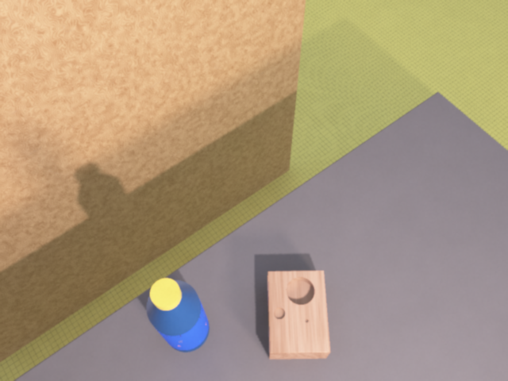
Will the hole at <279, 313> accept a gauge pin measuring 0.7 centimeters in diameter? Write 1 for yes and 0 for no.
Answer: 1
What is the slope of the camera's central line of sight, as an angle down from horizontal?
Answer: 62 deg
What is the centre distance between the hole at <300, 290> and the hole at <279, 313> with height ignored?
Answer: 4.0 centimeters
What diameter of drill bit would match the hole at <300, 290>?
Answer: 3.6 centimeters
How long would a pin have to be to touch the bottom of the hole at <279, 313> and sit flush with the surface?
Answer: 0.4 centimeters
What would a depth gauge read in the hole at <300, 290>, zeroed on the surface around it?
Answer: 1.4 centimeters
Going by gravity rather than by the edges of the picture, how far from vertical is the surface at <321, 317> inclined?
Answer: 90 deg
